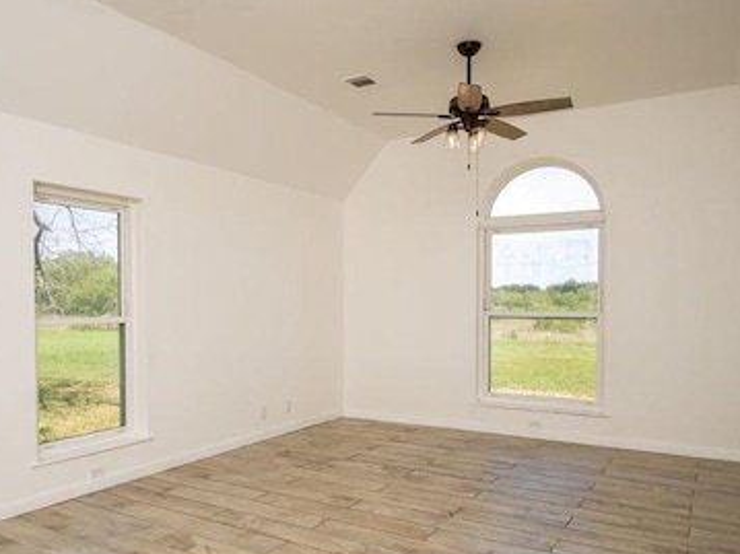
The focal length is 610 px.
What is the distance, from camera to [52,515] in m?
3.57

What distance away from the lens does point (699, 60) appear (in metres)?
4.65

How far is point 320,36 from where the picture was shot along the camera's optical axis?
12.8ft

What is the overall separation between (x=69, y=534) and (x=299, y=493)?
1.49 metres

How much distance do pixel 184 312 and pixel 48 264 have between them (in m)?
1.19

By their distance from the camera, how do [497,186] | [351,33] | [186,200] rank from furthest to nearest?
1. [497,186]
2. [186,200]
3. [351,33]

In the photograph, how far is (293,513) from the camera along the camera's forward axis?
12.2ft

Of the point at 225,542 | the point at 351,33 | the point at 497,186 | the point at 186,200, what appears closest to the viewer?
the point at 225,542

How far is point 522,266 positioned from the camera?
6.16 metres

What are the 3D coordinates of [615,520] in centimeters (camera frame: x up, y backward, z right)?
(-147, -378, 146)

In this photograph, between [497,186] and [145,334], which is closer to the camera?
[145,334]

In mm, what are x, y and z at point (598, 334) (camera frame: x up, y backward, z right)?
(-531, -5719, 2045)

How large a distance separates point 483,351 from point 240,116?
3313mm

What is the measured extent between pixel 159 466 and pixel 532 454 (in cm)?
310

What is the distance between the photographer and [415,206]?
657 centimetres

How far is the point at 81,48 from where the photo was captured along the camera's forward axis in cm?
348

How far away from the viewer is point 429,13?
3665 millimetres

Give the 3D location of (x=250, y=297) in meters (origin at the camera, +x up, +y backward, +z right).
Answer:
(-0.20, -5.60, -1.14)

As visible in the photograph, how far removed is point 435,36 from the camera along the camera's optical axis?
3.98 m

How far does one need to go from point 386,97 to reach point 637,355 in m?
3.13

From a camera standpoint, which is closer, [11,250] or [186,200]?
[11,250]

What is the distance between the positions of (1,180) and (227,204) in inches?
81.8

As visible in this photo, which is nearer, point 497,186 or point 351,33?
point 351,33
